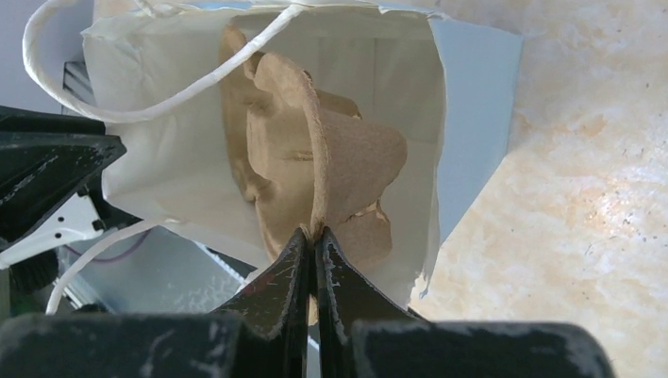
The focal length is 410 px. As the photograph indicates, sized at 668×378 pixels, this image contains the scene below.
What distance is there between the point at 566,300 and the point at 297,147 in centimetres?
35.1

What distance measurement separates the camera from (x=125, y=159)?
10.15 inches

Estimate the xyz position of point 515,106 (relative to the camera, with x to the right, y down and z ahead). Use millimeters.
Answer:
(166, -75, 373)

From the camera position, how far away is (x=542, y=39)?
1.134 feet

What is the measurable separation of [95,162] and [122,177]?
0.086 feet

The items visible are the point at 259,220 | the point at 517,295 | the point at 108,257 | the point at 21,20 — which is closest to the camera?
the point at 259,220

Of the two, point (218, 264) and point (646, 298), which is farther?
point (218, 264)

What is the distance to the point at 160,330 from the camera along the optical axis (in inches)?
1.27

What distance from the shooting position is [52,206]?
0.754 ft

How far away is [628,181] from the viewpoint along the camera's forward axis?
1.141ft

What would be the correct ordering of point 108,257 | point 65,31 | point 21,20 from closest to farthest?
point 21,20, point 65,31, point 108,257

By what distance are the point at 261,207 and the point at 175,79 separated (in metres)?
0.12

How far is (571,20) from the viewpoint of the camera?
33.2 cm

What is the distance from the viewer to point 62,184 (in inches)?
8.98

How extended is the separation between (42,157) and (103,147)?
3.1 cm

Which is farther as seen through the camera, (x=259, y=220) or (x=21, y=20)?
(x=21, y=20)

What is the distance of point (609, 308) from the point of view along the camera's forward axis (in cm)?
38.8

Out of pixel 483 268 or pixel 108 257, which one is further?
pixel 108 257

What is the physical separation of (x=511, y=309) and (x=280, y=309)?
423 millimetres

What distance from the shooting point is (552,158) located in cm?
37.2

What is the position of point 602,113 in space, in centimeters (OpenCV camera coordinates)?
(22.5, -6.3, 34.1)

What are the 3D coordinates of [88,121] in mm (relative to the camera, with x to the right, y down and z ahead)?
(-149, -41, 242)

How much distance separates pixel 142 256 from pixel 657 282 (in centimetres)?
75.3
